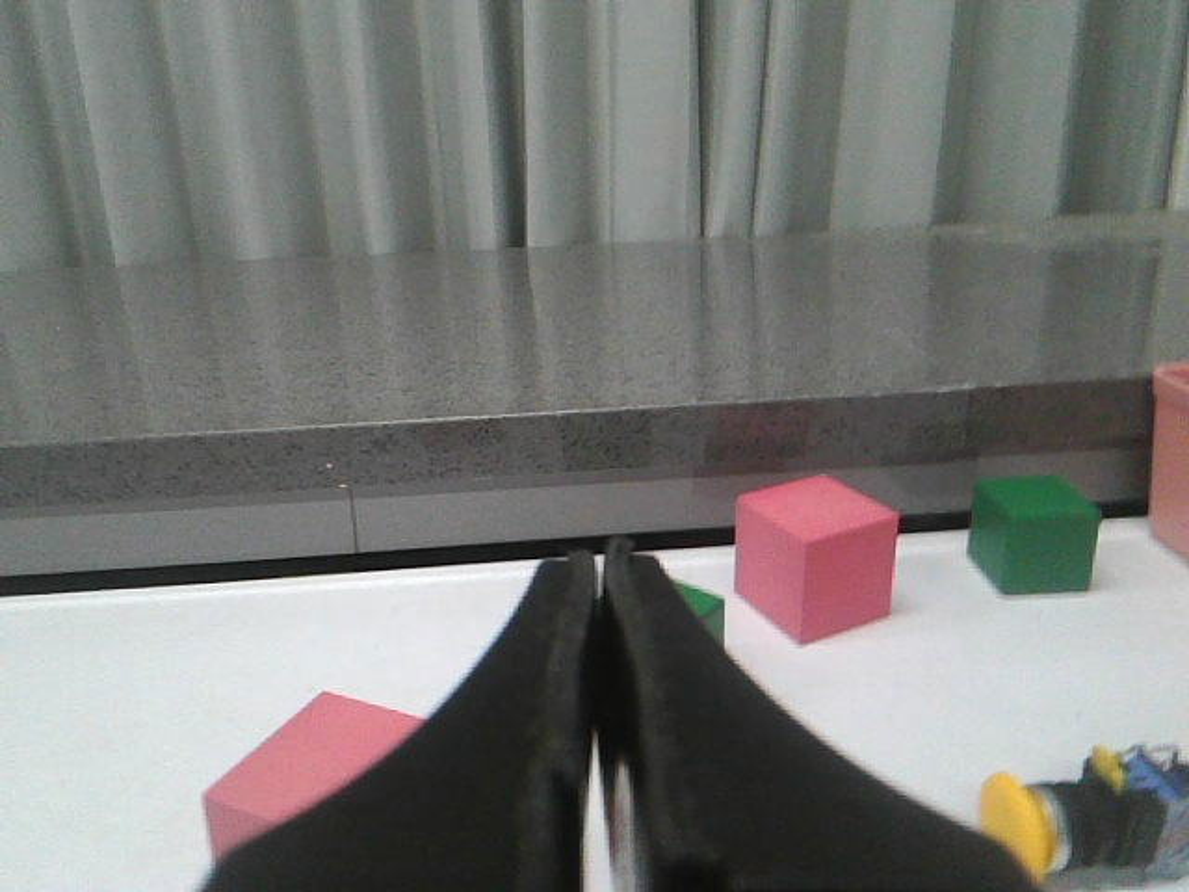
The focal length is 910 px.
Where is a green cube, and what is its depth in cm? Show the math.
Location: (1033, 528)
Opposite edges: (1034, 476), (1034, 591)
Size in pixels = 591 − 476 = 115 px
True size ≈ 6.5 cm
Distance from the camera = focal length × true size ÷ size in pixels = 910 × 6.5 ÷ 115 = 51.4 cm
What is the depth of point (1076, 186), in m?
1.178
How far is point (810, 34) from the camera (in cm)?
108.1
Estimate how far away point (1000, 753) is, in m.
0.393
